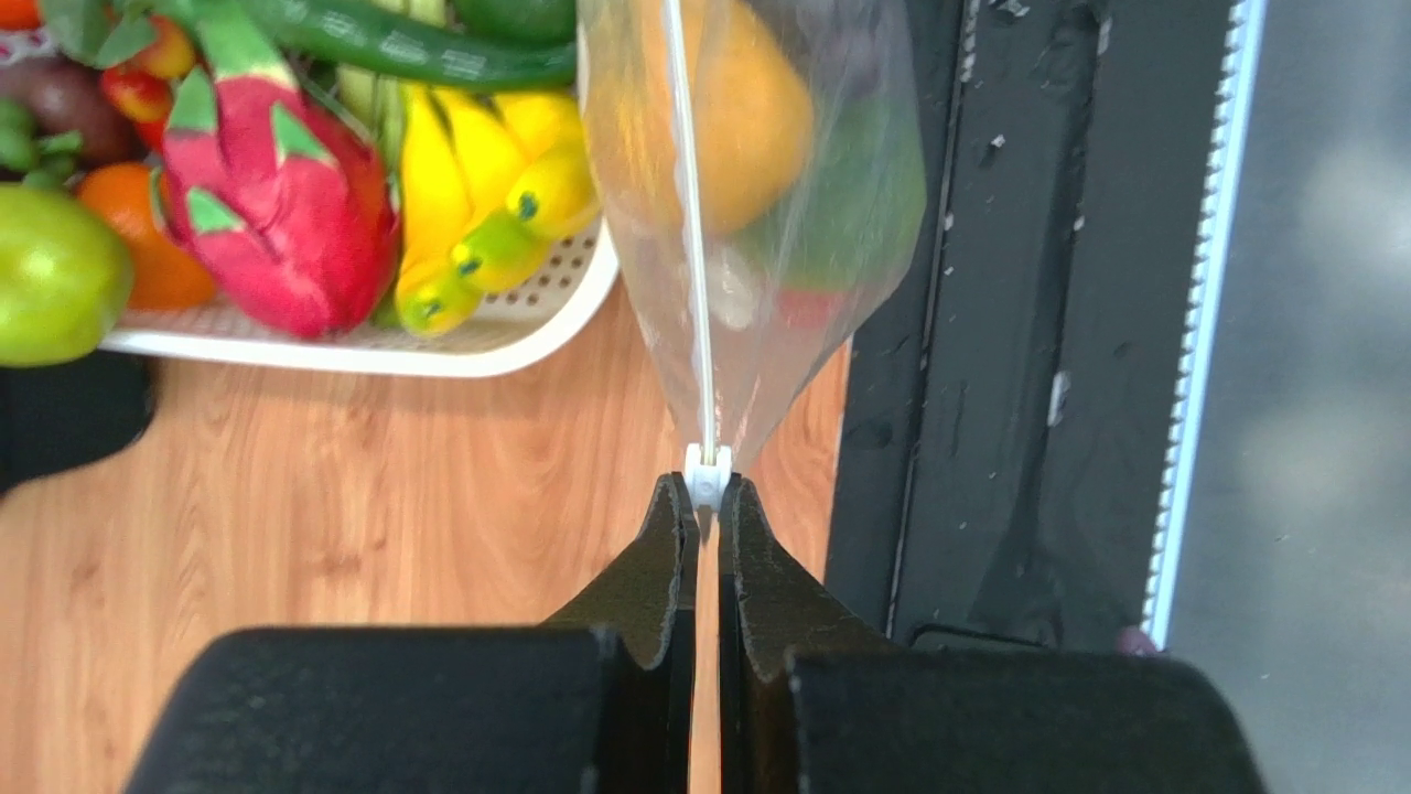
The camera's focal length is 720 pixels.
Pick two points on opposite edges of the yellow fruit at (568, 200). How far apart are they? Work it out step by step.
Real size ~ 3.2 cm
Edges: (531, 163), (590, 222)
Apparent size = sqrt((590 - 531)**2 + (222 - 163)**2) = 83 px
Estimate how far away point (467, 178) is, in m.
0.346
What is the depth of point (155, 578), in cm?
44.5
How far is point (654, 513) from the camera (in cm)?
11.7
